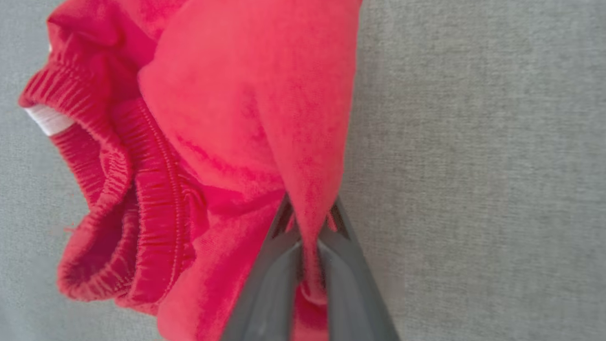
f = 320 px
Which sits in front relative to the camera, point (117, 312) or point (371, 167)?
Point (371, 167).
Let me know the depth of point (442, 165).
123mm.
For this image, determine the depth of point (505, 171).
114mm.
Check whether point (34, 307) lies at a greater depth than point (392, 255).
Yep.
